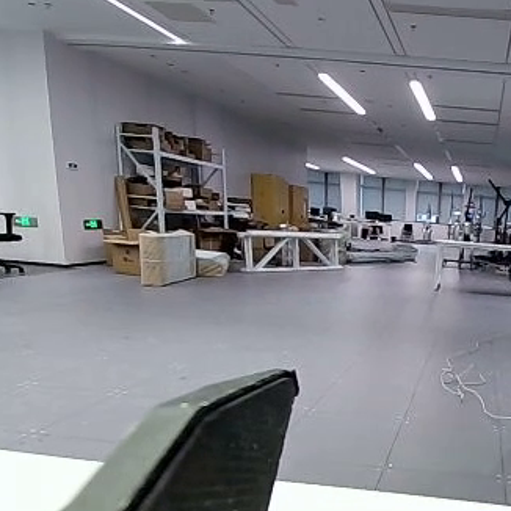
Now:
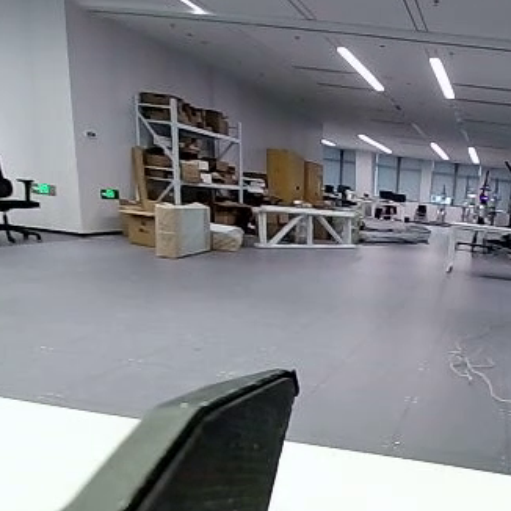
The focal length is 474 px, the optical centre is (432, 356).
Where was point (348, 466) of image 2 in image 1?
[336, 502]
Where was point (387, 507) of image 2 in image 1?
out of view
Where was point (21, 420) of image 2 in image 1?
out of view
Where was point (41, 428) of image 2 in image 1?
[11, 476]
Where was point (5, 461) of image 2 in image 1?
out of view
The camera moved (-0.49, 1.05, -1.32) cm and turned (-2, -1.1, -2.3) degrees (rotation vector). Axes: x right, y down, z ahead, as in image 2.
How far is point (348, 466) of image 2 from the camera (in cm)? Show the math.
Same point in image 1: (336, 502)
Lens distortion: small
Without the rotation = (336, 502) rotated by (2, 1.1, 2.3) degrees = (341, 480)
Shift in y = 480 - 466 = 14 px
Pixels from centre = 480 - 356 = 124 px
Depth = (focal length · move down - pixels from centre · move ahead) / shift = (474 · 1.05 - 124 · (-1.32)) / 14 = (497.7 - (-163.68)) / 14 = 661.38 / 14 = 47.2 cm
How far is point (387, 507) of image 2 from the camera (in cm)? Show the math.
Same point in image 1: out of view, so can't triangulate
Estimated depth ≈ 41.3 cm
